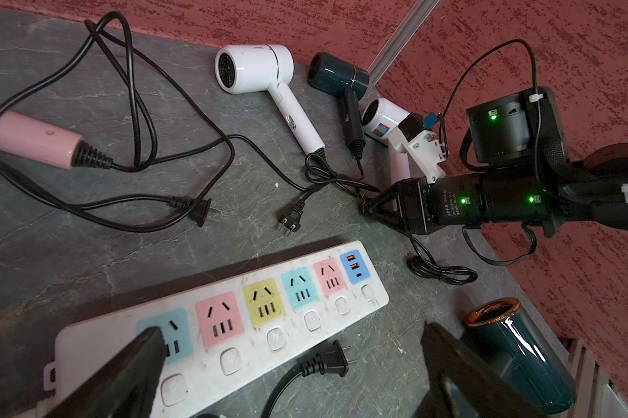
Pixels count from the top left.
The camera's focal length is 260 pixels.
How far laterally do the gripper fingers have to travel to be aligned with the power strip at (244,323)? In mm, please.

Approximately 41 mm left.

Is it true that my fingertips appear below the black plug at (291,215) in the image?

Yes.

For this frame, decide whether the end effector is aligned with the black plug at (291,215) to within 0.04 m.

No

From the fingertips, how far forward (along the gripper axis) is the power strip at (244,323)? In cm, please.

9.0 cm forward.

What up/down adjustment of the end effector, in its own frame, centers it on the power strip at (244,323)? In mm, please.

Go 109 mm down.

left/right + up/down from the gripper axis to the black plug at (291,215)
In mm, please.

Move the gripper 1 mm left and 90 mm down.

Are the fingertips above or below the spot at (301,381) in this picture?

The fingertips appear above the spot at (301,381) in the picture.

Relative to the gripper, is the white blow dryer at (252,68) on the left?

Yes

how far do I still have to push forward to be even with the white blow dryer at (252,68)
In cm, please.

Close to 36.9 cm.

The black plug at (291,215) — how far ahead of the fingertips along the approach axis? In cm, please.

22.0 cm from the fingertips.

